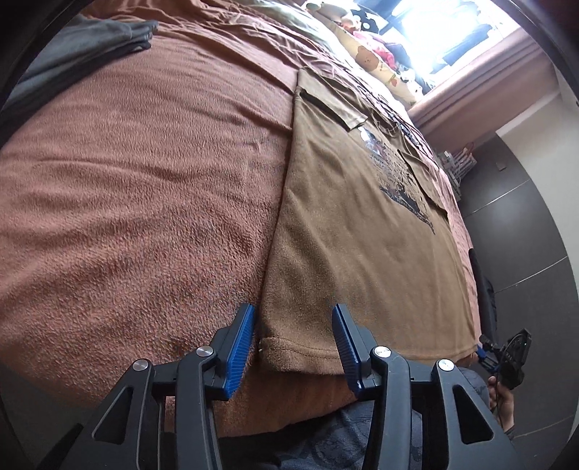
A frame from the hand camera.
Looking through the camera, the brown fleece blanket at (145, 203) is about 111 millimetres away.
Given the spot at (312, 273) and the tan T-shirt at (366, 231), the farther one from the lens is the tan T-shirt at (366, 231).
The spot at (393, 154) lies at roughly 466 millimetres from the camera.
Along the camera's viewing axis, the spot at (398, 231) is 273 millimetres out.
